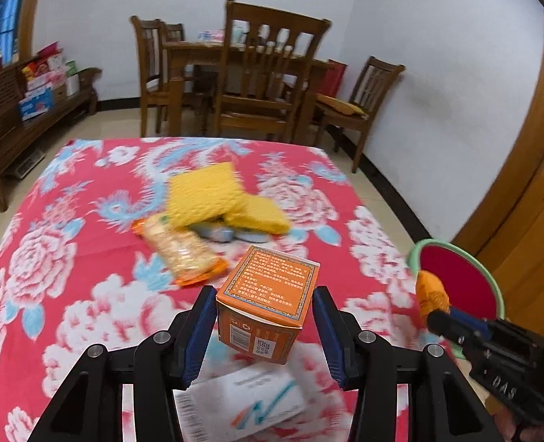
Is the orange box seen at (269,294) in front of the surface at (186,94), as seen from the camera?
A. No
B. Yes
B.
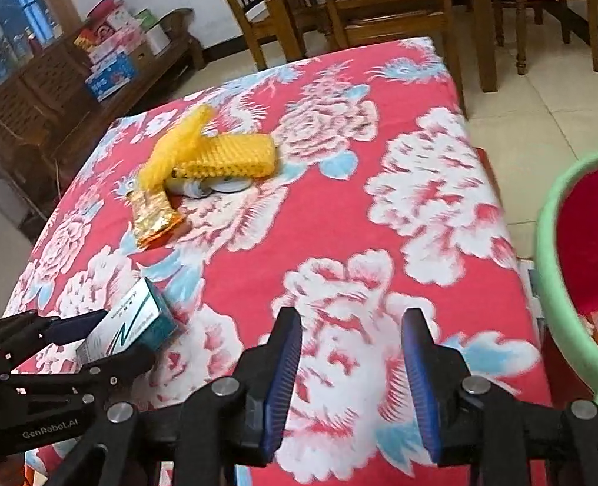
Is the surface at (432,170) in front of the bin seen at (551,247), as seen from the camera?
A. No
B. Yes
A.
